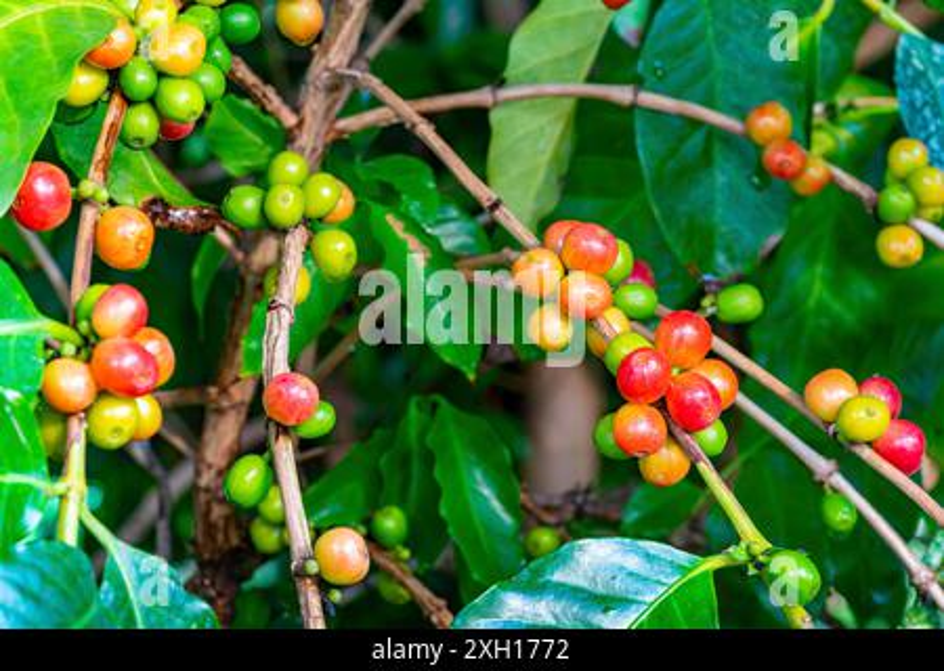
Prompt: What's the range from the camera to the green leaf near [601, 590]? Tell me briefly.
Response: Maybe 462 mm.

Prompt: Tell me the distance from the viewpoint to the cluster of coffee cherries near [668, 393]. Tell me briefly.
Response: About 473 mm.

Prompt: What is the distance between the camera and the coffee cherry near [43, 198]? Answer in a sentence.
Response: The depth is 461 mm.

